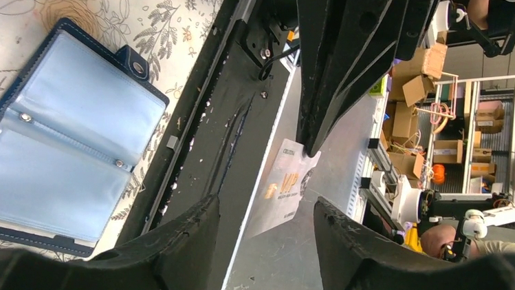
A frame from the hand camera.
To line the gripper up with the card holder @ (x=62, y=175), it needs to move 0.151 meters left.
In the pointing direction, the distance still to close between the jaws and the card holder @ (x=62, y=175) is 0.051 meters.
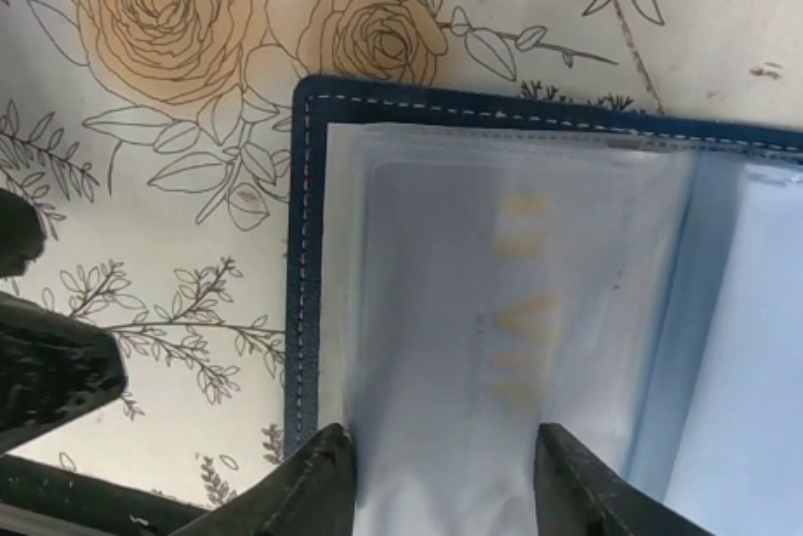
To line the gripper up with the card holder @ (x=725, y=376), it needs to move 0.054 meters right.
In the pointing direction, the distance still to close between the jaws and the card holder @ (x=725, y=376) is 0.008 meters.
